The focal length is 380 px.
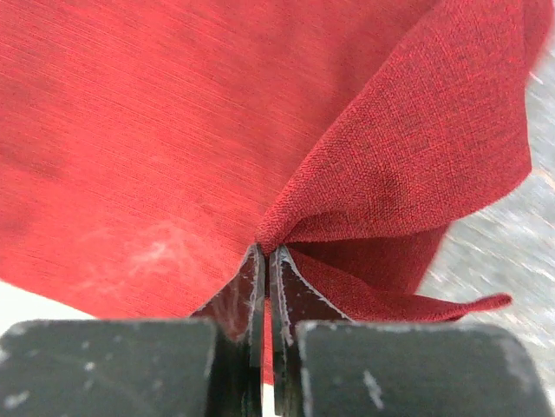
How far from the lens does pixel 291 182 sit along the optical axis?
0.456ft

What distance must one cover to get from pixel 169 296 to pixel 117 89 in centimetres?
11.9

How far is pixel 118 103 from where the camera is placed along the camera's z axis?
0.648ft

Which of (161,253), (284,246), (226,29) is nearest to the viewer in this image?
(284,246)

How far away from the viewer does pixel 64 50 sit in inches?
7.53

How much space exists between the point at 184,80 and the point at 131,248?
0.10 m

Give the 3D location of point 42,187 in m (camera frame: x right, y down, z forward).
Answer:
(-0.130, -0.012, 0.205)

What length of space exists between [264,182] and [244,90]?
0.05 metres

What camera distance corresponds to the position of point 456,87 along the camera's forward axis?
0.462 feet

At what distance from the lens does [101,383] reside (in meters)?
0.03

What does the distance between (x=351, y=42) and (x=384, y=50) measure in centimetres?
1.8

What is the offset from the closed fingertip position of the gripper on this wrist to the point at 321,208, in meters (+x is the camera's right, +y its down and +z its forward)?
(0.020, -0.017, -0.009)

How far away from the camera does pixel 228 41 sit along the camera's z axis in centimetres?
19.1

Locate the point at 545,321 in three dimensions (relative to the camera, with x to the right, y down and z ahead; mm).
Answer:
(167, 70, 233)

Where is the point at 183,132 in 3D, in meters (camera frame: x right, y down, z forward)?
(-0.051, -0.041, 0.201)

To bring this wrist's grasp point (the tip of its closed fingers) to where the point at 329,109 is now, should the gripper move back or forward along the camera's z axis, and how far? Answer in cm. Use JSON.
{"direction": "forward", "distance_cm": 5.0}

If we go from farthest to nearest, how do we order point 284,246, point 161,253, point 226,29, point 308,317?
1. point 161,253
2. point 226,29
3. point 284,246
4. point 308,317

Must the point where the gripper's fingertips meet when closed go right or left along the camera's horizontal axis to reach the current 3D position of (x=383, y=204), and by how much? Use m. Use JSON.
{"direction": "right", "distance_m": 0.044}

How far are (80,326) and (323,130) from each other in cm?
18.1

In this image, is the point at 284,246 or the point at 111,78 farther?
the point at 111,78

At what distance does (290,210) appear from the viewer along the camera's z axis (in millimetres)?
137

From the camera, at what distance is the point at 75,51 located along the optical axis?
19.1 cm

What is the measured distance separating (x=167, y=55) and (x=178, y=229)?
9.3 cm

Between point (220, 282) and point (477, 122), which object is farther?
point (220, 282)

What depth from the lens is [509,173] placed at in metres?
0.15

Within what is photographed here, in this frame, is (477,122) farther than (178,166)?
No

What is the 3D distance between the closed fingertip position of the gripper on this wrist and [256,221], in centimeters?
6.4
